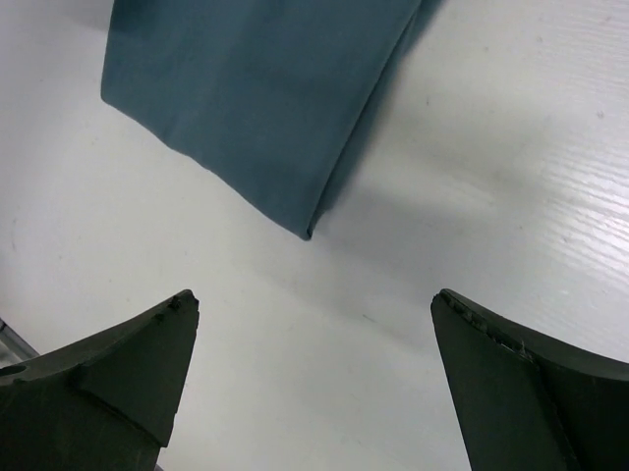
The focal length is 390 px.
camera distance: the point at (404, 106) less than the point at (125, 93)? Yes
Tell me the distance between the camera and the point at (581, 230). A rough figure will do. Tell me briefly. 208 mm from the camera.
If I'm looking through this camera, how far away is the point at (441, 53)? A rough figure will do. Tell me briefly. Close to 226 mm.
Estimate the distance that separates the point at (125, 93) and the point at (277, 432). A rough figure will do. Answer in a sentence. My estimate is 304 mm.
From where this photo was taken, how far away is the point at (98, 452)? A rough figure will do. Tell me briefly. 81 mm.
